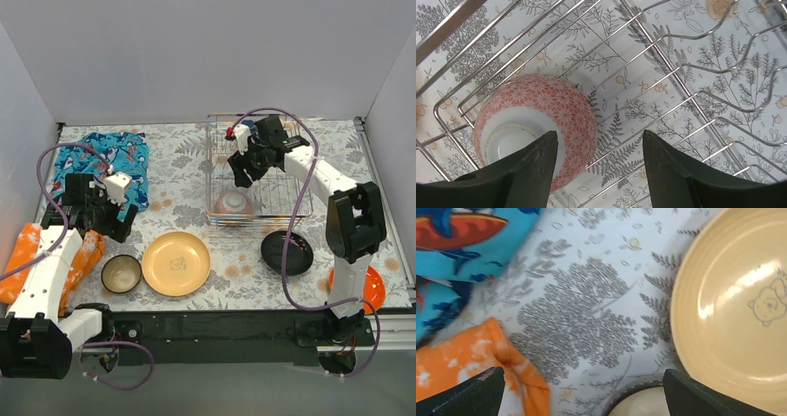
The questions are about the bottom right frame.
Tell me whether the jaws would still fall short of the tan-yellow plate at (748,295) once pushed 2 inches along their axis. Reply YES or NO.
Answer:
YES.
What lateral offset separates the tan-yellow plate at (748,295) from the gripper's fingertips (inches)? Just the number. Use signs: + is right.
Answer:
5.8
